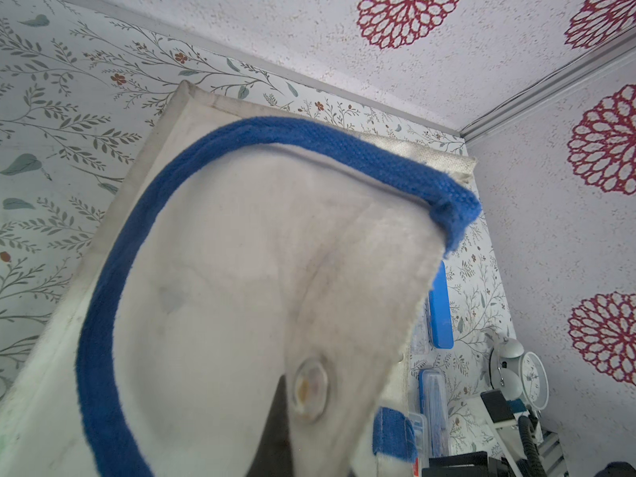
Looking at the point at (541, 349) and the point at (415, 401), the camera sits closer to the point at (415, 401).
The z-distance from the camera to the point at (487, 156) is 31.1 inches.
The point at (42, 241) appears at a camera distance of 9.5 inches.
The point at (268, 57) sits 17.9 inches from the camera.
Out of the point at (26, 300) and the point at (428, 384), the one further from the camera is the point at (428, 384).
